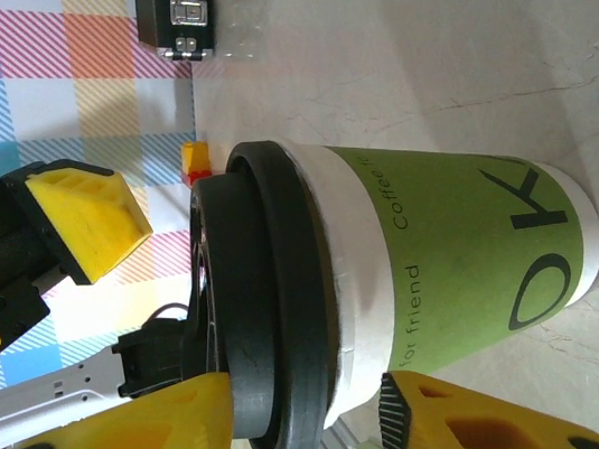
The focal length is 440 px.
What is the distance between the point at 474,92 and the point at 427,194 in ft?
0.338

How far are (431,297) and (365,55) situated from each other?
195 millimetres

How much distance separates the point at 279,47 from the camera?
36.8 cm

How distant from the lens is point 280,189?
0.098 metres

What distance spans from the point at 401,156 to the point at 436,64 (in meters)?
0.107

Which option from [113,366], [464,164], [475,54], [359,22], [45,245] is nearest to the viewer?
[464,164]

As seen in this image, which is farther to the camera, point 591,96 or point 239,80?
point 239,80

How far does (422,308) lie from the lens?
10.4cm

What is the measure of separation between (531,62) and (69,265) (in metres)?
0.226

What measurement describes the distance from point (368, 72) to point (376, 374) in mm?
202

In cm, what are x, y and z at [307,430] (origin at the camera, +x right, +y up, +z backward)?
(0.2, -4.5, -9.6)

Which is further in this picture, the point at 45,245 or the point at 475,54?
the point at 45,245

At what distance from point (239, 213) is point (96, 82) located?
0.672 meters

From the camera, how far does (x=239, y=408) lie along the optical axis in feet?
0.309

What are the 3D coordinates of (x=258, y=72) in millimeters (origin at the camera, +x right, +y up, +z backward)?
(-39, 144, -417)

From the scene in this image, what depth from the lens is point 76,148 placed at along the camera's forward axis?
679mm

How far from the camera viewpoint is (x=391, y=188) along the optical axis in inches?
4.33

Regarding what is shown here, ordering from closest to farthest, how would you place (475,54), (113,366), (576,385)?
(576,385) < (475,54) < (113,366)

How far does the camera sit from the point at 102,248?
19.7 centimetres

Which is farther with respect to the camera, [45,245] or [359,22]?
[359,22]

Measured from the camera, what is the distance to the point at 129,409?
7.3 centimetres

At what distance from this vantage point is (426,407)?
72 millimetres

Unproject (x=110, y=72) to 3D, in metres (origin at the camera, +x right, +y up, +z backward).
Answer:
(-0.288, 0.232, -0.669)
